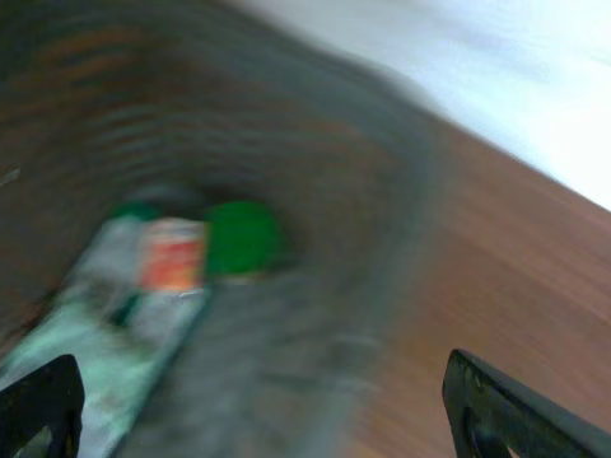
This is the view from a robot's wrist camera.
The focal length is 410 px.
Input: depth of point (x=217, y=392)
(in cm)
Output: I'd say 43.7 cm.
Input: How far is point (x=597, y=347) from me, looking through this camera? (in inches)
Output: Its depth is about 20.4 in.
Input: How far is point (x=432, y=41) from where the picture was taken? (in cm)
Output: Around 51.9 cm.
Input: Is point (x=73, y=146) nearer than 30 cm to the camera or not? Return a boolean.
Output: False
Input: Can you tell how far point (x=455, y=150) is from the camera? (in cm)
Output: Roughly 59.4 cm.
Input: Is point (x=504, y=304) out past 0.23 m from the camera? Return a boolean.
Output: True
